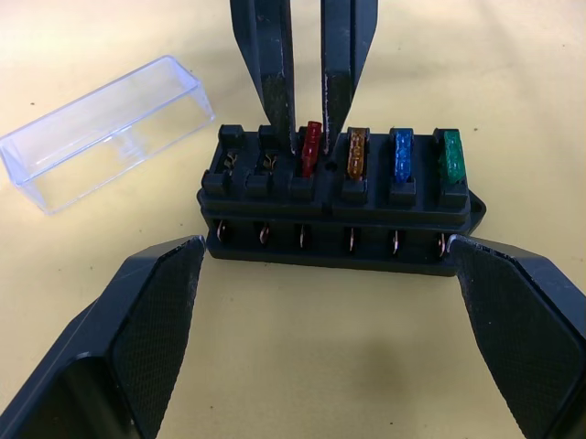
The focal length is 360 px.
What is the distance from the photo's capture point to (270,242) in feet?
0.45

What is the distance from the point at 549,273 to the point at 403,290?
6.3 centimetres

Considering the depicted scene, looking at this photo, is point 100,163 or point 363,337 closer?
point 363,337

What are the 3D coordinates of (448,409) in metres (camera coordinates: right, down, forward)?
(0.045, 0.054, 0.102)

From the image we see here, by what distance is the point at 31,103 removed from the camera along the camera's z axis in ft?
0.69

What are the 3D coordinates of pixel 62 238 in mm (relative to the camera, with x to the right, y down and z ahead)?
(-101, 8, 158)

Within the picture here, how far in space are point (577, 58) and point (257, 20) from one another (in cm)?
19.0

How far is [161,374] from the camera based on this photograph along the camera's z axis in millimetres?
71

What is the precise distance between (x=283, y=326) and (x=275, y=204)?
4.3 centimetres

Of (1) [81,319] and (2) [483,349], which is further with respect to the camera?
(2) [483,349]

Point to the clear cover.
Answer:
(101, 132)

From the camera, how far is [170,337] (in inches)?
3.00

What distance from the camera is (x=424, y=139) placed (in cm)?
13.5

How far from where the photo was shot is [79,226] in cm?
16.0

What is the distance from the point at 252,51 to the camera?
11.0cm

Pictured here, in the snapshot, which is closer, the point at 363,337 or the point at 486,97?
the point at 363,337

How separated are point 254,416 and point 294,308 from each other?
0.04m

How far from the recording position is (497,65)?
0.640 feet
